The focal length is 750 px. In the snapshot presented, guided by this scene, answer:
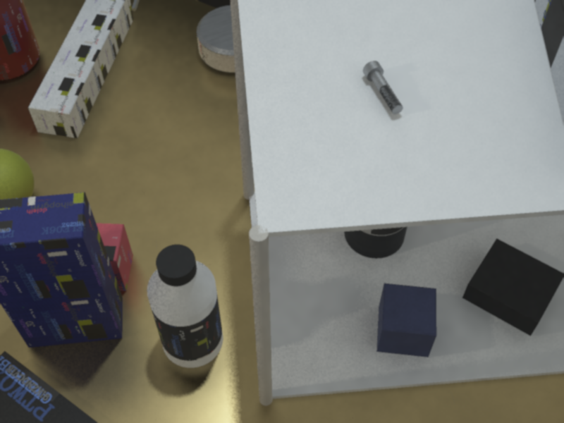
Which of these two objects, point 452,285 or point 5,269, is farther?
point 452,285

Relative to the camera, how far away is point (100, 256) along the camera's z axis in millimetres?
611

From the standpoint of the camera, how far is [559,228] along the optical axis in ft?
2.455

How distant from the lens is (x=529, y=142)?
478mm

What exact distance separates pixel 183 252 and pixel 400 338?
8.00 inches

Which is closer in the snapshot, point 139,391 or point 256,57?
point 256,57

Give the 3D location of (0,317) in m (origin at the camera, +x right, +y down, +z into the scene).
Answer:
(-0.260, 0.098, 0.696)

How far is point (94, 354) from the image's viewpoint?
0.675 meters

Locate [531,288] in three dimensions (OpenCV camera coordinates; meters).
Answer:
(0.225, 0.069, 0.677)

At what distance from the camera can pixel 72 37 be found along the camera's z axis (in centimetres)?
85.6

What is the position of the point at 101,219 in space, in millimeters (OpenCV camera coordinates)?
(-182, 8, 760)

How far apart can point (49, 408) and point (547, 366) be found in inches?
16.83

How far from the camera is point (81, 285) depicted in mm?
601

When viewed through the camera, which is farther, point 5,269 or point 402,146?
point 5,269

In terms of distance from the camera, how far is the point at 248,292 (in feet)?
2.334

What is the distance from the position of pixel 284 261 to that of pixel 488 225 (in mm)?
208

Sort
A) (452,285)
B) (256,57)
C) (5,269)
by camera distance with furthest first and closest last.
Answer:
1. (452,285)
2. (5,269)
3. (256,57)

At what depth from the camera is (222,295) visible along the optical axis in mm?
710

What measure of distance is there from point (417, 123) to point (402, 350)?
0.251 metres

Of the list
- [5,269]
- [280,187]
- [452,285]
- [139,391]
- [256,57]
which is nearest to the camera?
[280,187]

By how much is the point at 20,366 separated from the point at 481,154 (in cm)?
41.9

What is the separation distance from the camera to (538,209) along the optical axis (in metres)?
0.448

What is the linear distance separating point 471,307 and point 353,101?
28.7cm
